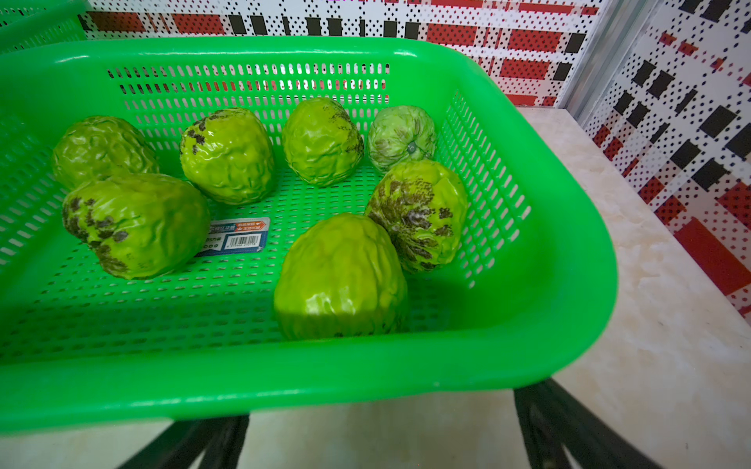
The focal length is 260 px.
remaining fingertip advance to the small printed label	12.5 cm.
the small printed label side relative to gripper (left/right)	Left.
